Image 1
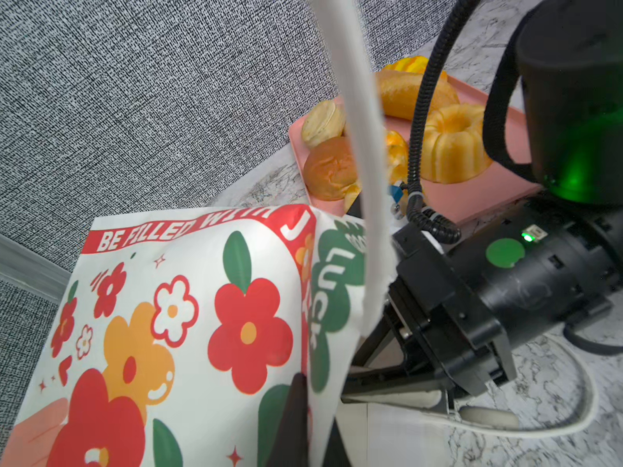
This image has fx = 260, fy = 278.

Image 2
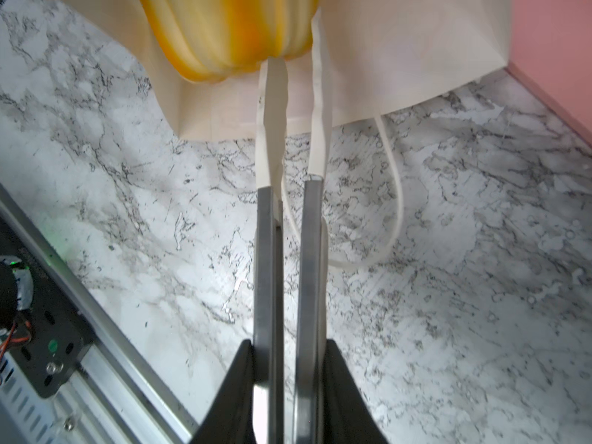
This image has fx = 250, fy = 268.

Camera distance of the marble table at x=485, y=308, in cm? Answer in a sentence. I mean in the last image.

The distance from the camera to the marble table at x=485, y=308 is 17.3 centimeters.

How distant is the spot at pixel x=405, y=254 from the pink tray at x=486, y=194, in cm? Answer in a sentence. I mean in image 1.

The distance separating the pink tray at x=486, y=194 and the spot at pixel x=405, y=254 is roughly 20.1 centimeters.

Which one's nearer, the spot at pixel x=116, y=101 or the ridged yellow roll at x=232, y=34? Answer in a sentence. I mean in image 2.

Of the two, the spot at pixel x=116, y=101 and the ridged yellow roll at x=232, y=34, the one nearest the camera is the ridged yellow roll at x=232, y=34.

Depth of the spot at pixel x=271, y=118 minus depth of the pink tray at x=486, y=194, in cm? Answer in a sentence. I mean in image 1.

The extra depth of the spot at pixel x=271, y=118 over the pink tray at x=486, y=194 is 25.8 centimeters.

